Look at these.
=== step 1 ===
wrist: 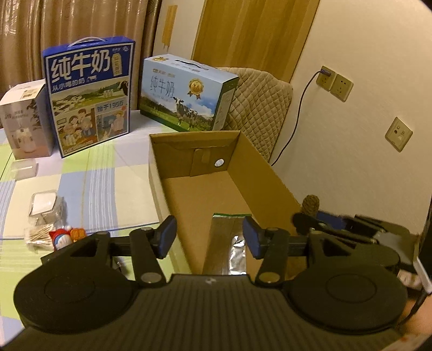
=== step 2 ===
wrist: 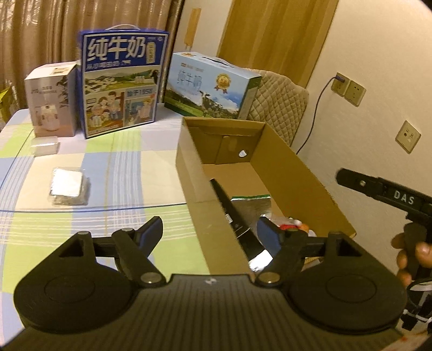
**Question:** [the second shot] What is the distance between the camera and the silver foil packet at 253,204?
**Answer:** 0.380m

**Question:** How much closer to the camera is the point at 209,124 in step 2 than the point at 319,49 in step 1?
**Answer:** 0.237m

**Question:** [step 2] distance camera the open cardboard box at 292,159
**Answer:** 0.396m

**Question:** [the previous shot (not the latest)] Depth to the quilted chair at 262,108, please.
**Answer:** 0.807m

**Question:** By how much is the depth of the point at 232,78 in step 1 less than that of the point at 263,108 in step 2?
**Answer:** 0.274m

